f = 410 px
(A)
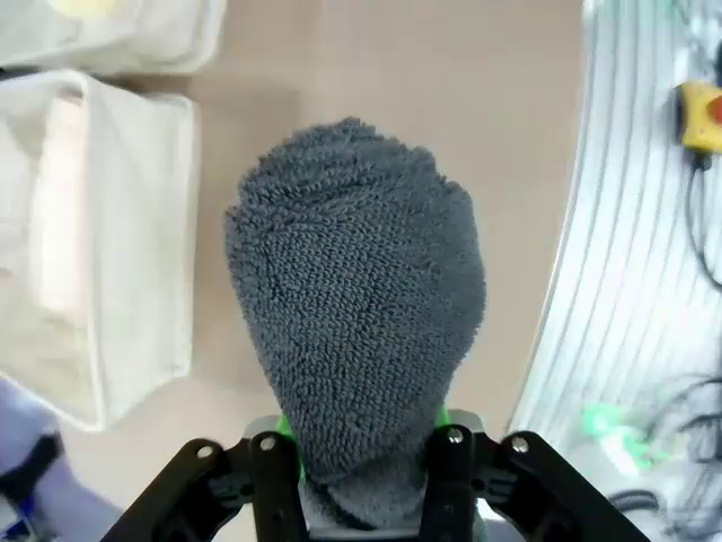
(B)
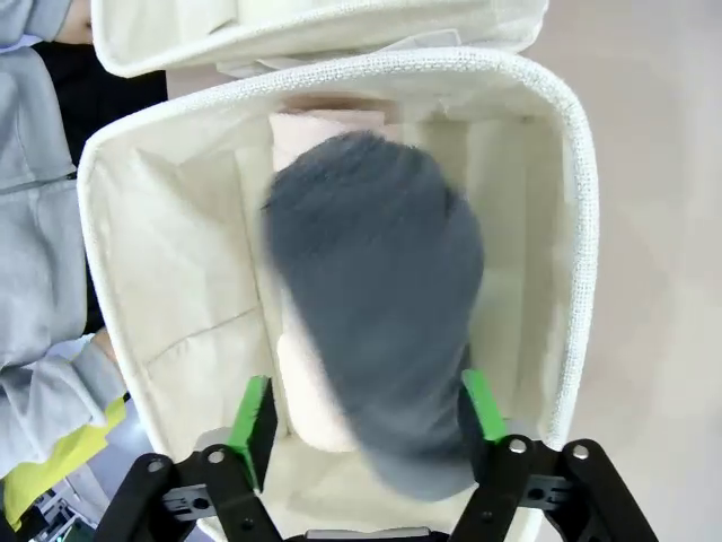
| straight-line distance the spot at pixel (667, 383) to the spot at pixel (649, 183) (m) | 0.150 |
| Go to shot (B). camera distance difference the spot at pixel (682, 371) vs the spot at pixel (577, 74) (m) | 0.033 |
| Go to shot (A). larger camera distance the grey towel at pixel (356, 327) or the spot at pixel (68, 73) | spot at pixel (68, 73) |
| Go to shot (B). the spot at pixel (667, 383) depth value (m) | 0.239 |
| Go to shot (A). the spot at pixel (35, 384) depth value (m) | 0.302 |
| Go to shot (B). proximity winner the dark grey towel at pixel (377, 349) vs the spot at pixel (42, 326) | dark grey towel at pixel (377, 349) |
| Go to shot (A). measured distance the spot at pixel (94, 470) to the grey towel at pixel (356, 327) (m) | 0.626 |
